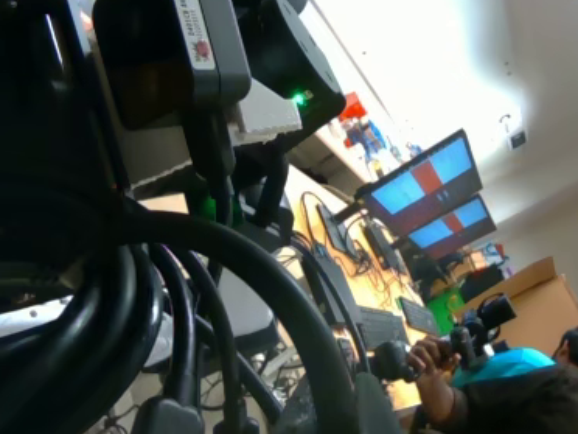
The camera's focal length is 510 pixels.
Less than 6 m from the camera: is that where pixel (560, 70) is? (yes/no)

Yes

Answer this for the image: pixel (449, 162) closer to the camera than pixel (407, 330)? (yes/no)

Yes

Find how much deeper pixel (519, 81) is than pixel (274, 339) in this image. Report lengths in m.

3.13

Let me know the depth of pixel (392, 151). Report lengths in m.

3.67

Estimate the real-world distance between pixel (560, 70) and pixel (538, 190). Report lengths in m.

1.74

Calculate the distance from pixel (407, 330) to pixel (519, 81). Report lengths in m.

2.73

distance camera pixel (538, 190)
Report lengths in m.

5.06

